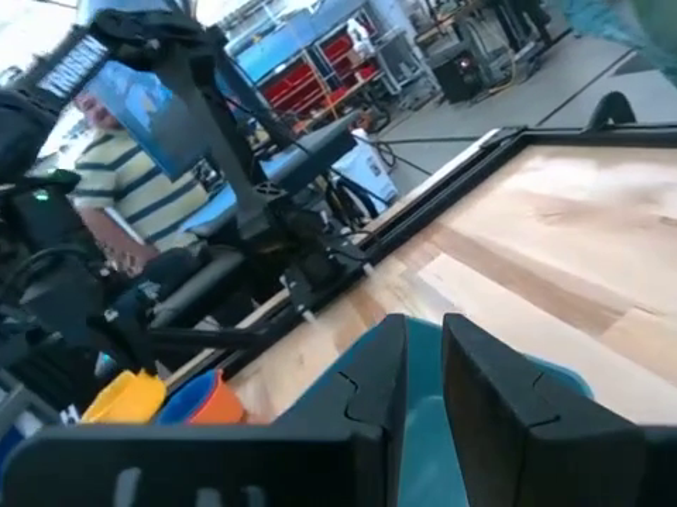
Would you say the surface at <492, 303> sits under 20 centimeters away from the camera? Reply YES or NO.
NO

What margin of depth does the surface at <206, 280> have over the surface at <590, 130>, in cm?
47.1

what depth is the surface at <272, 272> at
In cm, please.
104.3

how far away is the surface at <435, 55> from the camera in this shot
In cm, please.
469.8

Guess how far the surface at <59, 185> is from the lens. In cm, please.
45.3

100 centimeters: is the surface at <450, 235> farther than that from the camera? Reply YES or NO.
NO

Say how far the surface at <435, 55> is from the surface at <450, 235>. In cm, please.
465.9

